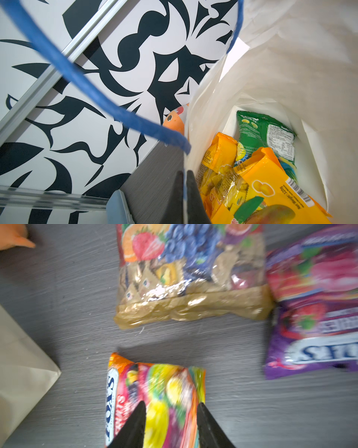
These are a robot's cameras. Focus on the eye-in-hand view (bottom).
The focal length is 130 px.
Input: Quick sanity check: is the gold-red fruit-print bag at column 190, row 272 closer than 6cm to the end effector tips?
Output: Nope.
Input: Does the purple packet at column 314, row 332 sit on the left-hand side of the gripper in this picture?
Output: Nope.
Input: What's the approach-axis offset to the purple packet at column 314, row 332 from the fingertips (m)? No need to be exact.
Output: 0.06m from the fingertips.
